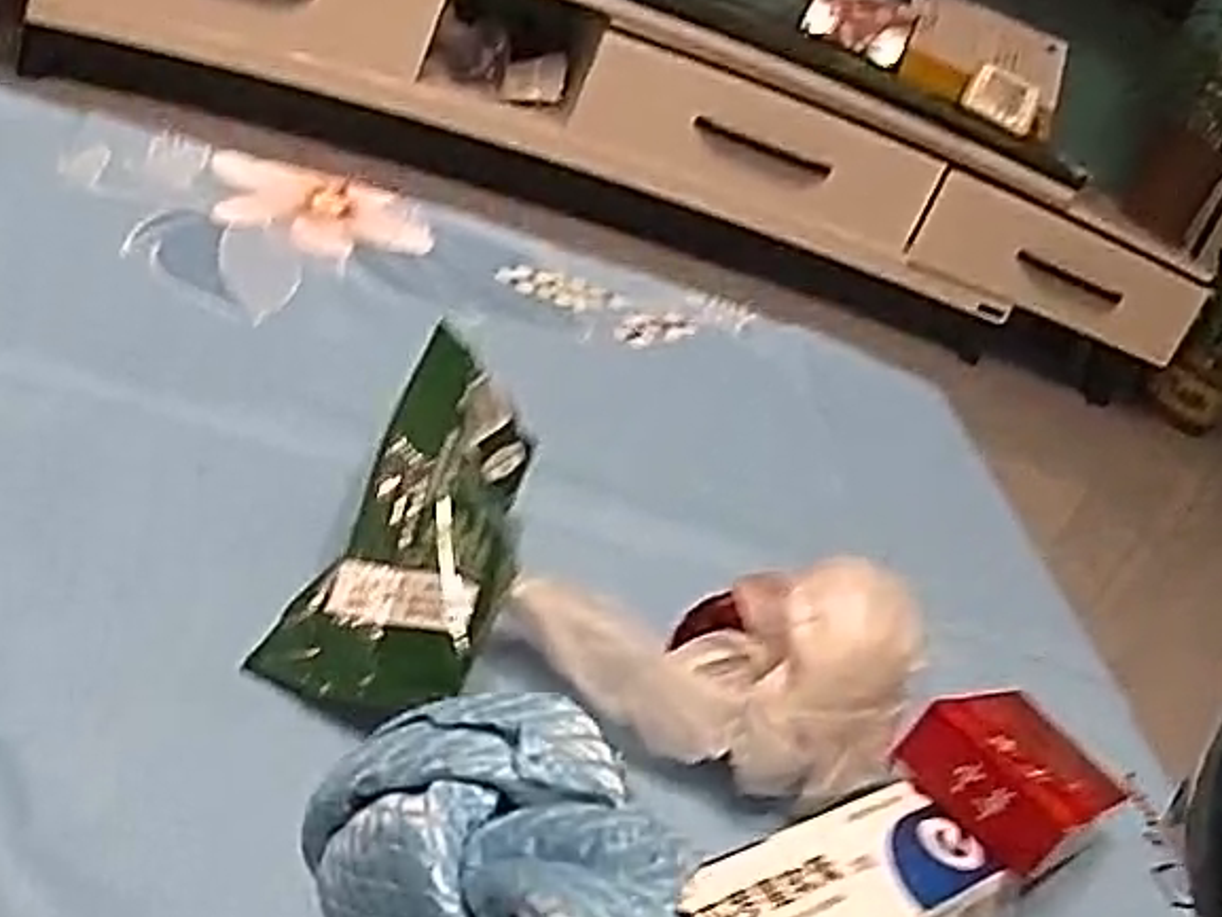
(1) If this photo were mirrored left to right, would the green wrapper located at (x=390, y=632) end up on the right half? Format: JSON
Solution: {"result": "yes"}
(2) Suppose the picture is shown in a mirror. Does the green wrapper then appear on the left? Format: JSON
Solution: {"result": "no"}
